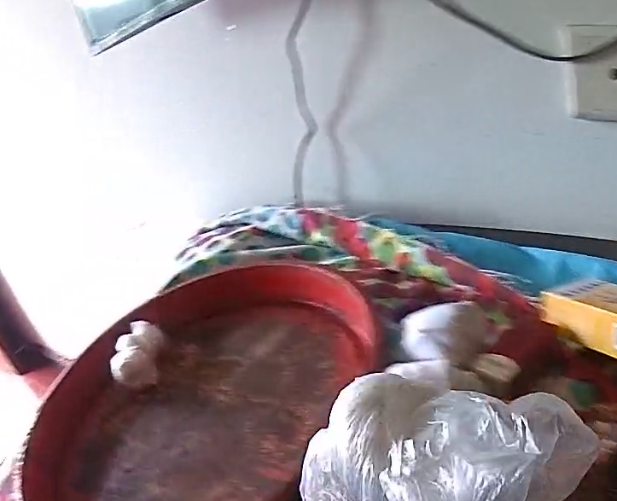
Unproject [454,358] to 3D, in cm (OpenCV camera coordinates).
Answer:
(9.0, 6.7, 31.2)

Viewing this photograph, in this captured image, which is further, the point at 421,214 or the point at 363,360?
the point at 421,214

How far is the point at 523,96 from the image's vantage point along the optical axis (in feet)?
1.410

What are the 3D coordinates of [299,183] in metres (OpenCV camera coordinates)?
(-0.013, -0.084, 0.653)

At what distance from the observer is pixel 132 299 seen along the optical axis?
1.137 metres

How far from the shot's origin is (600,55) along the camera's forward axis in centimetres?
36.2

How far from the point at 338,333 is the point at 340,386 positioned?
0.212ft

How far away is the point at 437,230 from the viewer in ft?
1.788

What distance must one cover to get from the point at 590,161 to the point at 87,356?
0.504 metres

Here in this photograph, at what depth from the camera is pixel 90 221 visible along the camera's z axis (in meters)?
1.059

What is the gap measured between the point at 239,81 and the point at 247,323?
1.014 ft

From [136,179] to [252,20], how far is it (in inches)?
15.79

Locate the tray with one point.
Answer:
(354, 311)

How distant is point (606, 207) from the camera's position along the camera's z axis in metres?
0.427

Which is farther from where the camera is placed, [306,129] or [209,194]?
[209,194]

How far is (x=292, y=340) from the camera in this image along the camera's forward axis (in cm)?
44.4

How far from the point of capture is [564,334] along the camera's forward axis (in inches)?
12.53

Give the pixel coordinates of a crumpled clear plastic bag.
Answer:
[448,458]

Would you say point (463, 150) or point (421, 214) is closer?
point (463, 150)
